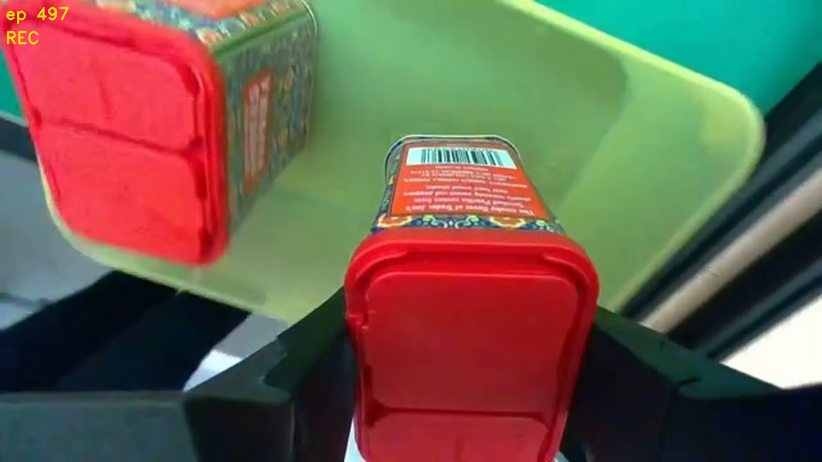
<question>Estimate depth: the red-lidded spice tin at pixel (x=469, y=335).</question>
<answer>Approximately 3.1in.</answer>
